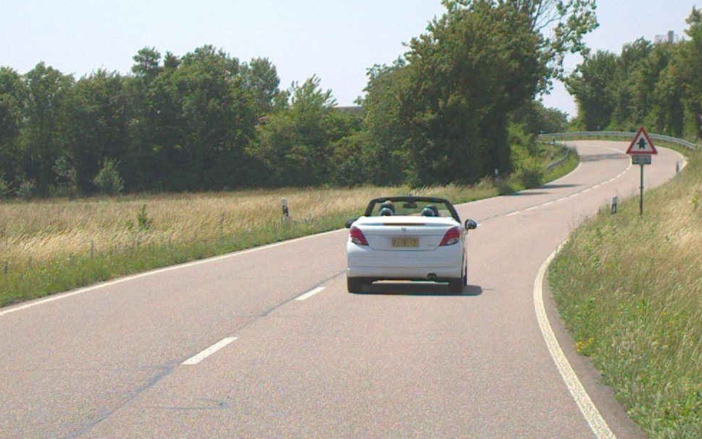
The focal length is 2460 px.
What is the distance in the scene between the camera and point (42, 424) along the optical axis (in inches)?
629

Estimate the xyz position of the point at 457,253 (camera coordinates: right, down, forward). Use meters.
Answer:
(1.48, 0.47, 34.14)

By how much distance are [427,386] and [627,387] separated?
5.10 feet

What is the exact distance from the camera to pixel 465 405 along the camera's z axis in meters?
17.5

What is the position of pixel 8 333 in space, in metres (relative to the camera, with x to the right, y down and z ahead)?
(-3.54, 1.17, 25.37)

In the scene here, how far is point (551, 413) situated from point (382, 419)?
4.09 ft

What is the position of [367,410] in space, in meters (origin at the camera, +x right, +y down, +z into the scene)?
(0.11, 1.32, 17.11)

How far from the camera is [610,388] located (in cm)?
1900

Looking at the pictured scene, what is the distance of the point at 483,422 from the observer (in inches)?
644

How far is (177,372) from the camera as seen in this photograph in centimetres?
2014

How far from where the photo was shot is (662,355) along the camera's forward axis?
60.2 feet

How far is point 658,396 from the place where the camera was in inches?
664

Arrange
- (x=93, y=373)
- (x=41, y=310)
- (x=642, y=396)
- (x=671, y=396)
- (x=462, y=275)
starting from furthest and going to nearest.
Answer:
(x=462, y=275) > (x=41, y=310) > (x=93, y=373) > (x=642, y=396) > (x=671, y=396)

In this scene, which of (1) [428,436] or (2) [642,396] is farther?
(2) [642,396]

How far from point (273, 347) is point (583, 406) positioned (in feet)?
20.0

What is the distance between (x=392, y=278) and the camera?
34788mm

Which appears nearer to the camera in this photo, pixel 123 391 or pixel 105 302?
pixel 123 391

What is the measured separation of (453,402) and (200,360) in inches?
167

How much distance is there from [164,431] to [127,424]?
51 centimetres

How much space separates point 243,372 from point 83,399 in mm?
2664

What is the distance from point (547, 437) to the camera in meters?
15.4

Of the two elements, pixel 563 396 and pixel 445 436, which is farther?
pixel 563 396

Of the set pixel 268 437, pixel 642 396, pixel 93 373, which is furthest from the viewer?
pixel 93 373
